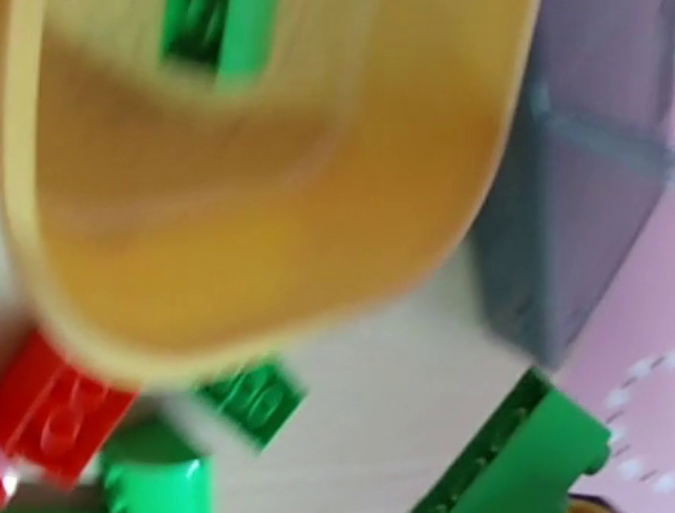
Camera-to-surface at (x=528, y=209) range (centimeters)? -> Approximately 29.1 cm
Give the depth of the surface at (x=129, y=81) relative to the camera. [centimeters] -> Approximately 16.8 cm
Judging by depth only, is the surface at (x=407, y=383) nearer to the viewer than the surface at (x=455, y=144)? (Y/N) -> N
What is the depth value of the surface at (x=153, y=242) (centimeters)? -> Approximately 18.4 cm
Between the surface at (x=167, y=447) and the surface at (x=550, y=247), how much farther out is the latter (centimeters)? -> Approximately 9.1 cm
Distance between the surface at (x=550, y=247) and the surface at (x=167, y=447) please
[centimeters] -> Approximately 20.0 cm
